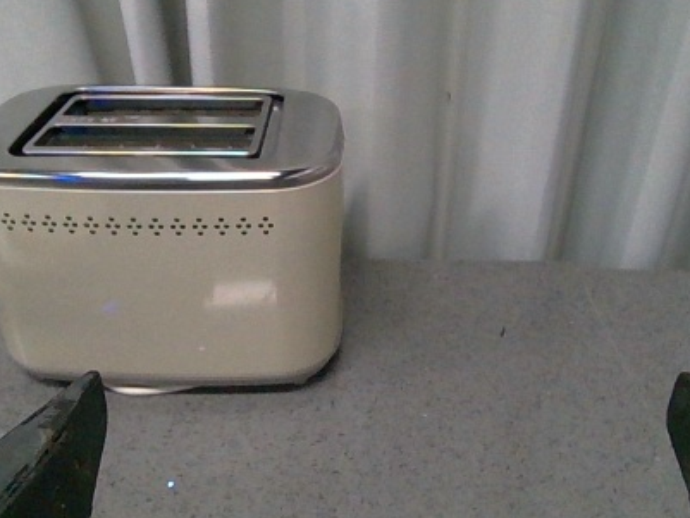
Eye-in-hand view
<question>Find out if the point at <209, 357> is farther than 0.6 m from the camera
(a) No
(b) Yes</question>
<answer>a</answer>
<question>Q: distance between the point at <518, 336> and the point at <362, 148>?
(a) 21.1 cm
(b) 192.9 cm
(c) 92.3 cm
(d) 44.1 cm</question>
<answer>a</answer>
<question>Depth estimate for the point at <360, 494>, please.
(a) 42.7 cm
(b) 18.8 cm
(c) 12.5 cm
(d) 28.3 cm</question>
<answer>a</answer>
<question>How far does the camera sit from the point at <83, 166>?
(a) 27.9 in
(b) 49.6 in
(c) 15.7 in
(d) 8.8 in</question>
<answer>c</answer>
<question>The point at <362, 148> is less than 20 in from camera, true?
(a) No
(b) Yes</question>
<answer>a</answer>
